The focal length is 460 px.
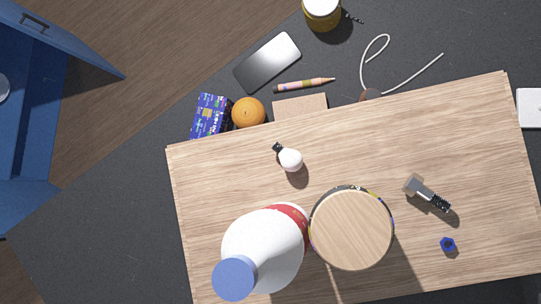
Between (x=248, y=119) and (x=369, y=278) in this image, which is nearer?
(x=369, y=278)

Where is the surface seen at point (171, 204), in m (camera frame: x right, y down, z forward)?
(-0.230, 0.121, 1.065)

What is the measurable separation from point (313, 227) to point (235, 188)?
0.607ft

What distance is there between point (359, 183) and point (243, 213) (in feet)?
0.526

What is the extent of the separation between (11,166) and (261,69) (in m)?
1.274

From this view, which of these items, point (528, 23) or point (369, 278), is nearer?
point (369, 278)

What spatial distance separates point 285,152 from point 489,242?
0.278 metres

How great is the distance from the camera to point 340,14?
1025mm

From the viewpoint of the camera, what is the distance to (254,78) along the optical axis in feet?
3.428

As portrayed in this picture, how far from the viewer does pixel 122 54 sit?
202.7 centimetres

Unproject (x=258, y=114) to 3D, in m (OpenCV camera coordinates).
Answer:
(-0.027, -0.081, 0.986)

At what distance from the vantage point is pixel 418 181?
22.27 inches

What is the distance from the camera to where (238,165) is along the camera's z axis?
0.626 m

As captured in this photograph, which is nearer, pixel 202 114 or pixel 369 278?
pixel 369 278

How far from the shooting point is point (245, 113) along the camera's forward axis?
981 mm

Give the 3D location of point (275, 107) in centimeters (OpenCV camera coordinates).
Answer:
(1.1, -9.9, 101.2)

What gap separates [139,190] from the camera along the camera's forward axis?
1078mm

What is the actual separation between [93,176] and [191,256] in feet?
1.876

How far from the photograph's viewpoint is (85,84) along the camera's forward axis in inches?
80.50

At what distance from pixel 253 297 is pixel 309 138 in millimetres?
225

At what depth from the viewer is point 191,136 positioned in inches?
39.06
